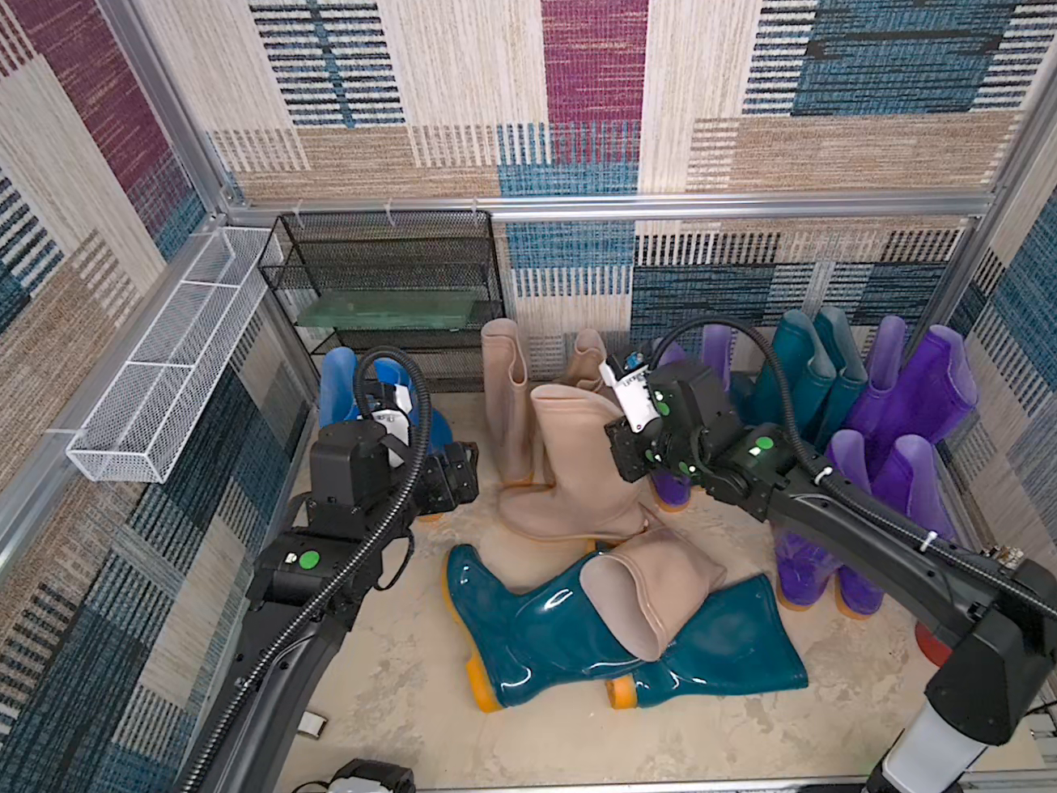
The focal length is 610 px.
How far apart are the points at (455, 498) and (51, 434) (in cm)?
42.9
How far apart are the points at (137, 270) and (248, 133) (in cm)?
25.3
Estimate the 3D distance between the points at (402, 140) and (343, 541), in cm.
63.6
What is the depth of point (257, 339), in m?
1.07
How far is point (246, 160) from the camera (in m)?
0.91
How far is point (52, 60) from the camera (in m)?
0.66
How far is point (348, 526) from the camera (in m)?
0.52
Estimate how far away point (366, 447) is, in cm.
51.7
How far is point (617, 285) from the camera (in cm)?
110.5
